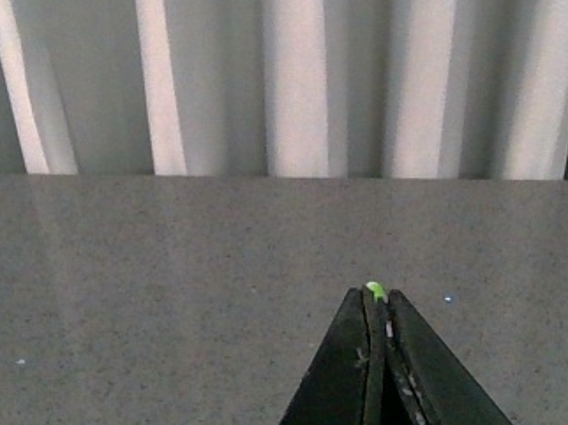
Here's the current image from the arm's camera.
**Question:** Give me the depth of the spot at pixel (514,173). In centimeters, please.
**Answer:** around 66.4 centimeters

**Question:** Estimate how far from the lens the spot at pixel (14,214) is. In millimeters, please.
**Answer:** around 618 millimeters

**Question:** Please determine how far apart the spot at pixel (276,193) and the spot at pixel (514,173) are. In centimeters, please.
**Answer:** around 22.8 centimeters

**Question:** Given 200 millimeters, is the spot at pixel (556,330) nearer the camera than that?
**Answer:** no

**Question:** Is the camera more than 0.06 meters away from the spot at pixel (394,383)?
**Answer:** yes

